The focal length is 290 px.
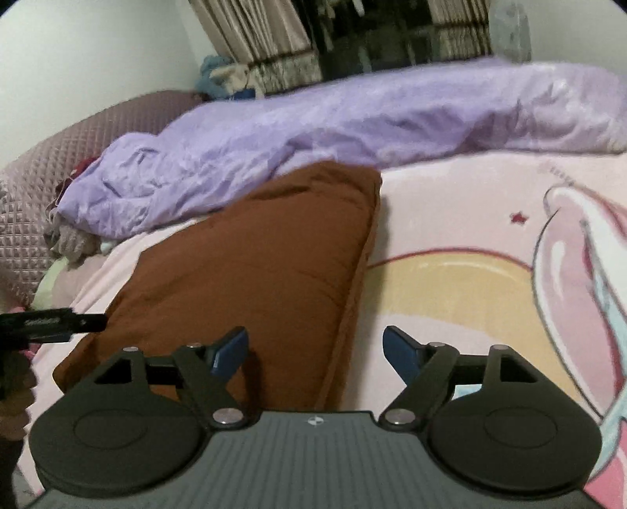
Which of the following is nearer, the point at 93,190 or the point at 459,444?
the point at 459,444

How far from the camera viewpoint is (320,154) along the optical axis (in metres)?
0.522

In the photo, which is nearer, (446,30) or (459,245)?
(459,245)

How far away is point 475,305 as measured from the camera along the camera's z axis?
9.05 inches

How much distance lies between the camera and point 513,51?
1.414 meters

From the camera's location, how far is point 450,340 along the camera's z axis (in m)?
0.214

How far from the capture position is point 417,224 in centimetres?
33.9

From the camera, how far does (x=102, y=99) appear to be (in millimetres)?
1349

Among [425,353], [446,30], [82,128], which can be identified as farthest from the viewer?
[446,30]

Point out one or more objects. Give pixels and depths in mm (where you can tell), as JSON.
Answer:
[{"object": "crumpled purple duvet", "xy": [353, 129], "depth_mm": 513}, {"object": "quilted mauve headboard", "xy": [51, 164]}]

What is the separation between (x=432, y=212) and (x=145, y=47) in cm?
260.9

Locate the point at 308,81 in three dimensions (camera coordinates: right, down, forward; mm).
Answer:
(-64, -1471, 2059)

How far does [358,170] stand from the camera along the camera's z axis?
31.7cm

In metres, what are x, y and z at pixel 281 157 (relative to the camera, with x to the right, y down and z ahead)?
(-0.068, -0.205, 0.541)

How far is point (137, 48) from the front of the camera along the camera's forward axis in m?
1.520

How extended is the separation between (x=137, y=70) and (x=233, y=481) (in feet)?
8.399

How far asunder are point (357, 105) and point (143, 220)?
0.599 metres

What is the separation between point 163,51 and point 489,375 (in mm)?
2870
